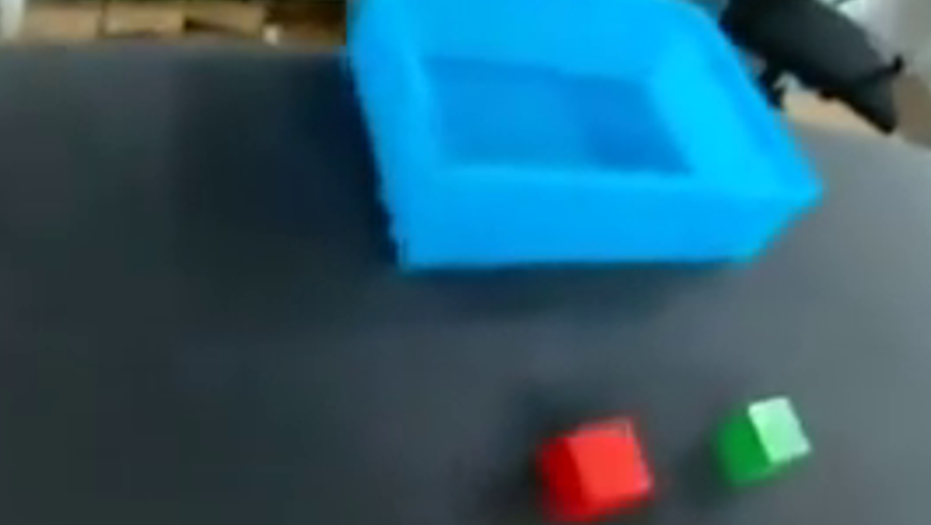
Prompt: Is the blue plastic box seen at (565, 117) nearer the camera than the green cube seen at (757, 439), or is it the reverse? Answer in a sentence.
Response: The green cube is closer.

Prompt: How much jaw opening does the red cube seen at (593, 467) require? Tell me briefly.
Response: roughly 4.1 cm

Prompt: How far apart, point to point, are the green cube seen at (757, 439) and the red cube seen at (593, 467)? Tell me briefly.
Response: ~9.5 cm

